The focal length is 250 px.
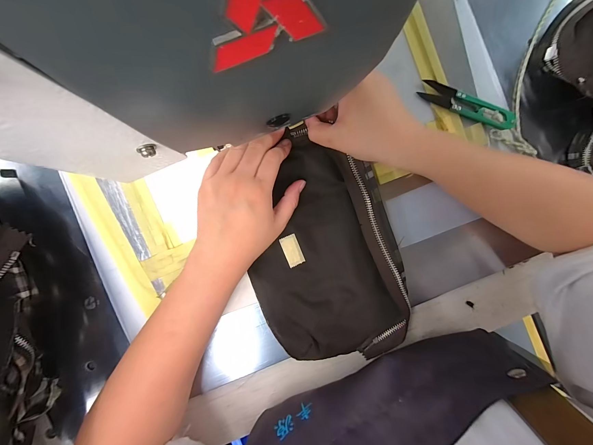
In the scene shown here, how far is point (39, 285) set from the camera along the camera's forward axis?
283mm

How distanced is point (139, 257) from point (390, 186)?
284 millimetres

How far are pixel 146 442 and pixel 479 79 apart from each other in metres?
0.486

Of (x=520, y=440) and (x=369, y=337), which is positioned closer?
(x=520, y=440)

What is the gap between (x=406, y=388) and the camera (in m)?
0.226

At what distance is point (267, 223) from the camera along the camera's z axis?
237mm

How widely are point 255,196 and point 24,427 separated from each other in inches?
13.81

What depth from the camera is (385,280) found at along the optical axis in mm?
260

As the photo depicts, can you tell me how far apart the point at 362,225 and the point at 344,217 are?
0.020 meters

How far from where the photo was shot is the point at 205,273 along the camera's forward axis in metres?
0.225

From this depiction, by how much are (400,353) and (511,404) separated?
0.282 ft

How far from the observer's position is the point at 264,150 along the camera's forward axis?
0.239 meters

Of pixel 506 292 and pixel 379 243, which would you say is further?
pixel 506 292

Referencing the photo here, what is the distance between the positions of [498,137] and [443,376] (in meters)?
0.253

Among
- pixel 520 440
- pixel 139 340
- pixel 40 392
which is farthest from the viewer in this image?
pixel 40 392

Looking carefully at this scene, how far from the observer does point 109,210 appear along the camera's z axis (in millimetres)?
270

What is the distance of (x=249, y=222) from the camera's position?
0.227 meters

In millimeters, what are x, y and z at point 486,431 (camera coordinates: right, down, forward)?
(136, 149, 180)

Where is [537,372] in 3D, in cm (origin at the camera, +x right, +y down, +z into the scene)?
(18.2, 11.4, 19.1)

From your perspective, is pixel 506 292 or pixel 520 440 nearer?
pixel 520 440

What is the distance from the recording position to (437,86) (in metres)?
0.274

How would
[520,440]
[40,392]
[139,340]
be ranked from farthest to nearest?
[40,392], [139,340], [520,440]

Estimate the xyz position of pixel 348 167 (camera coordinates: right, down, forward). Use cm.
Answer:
(5.3, -5.6, 25.8)
